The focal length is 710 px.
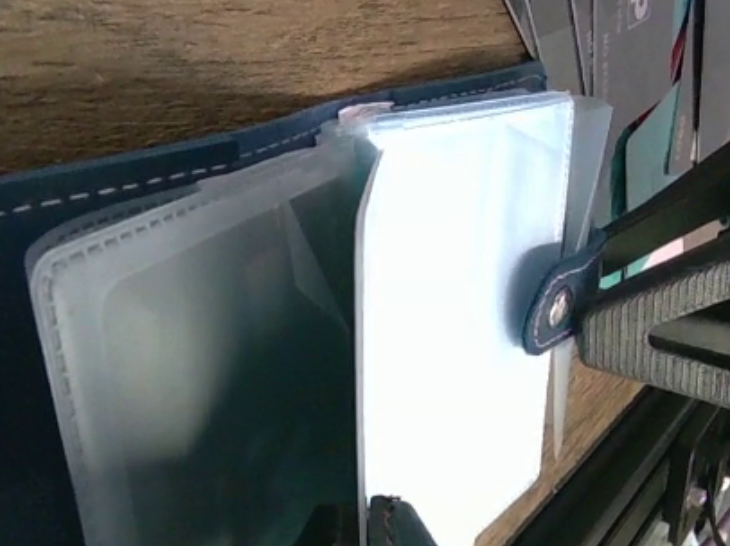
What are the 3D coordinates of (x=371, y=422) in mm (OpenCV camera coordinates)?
(1, 26, 123)

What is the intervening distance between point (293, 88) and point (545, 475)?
168 millimetres

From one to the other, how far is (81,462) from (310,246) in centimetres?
4.6

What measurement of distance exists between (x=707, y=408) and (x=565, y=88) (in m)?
0.268

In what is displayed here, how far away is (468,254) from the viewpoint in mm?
134

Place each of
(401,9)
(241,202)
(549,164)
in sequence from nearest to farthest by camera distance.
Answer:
(241,202) → (401,9) → (549,164)

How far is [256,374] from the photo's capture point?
108 mm

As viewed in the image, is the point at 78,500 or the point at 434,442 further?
the point at 434,442

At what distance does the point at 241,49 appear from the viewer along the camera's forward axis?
0.099 meters

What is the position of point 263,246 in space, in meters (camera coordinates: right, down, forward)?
(-0.015, -0.004, 0.103)

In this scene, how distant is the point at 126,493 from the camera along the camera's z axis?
0.302ft

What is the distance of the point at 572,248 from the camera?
16.2cm

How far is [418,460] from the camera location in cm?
13.7

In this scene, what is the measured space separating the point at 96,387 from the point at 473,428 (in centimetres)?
8.9

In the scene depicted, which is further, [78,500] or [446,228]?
[446,228]

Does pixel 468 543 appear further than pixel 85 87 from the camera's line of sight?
Yes

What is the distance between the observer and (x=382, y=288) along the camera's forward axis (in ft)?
0.387

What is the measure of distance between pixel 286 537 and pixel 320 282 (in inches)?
1.84

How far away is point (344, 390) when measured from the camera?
0.127 meters

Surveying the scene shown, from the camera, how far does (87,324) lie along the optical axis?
0.271 feet

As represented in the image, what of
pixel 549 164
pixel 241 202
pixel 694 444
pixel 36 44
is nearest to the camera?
pixel 36 44

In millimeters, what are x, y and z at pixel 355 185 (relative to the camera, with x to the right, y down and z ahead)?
(-2, -14, 115)
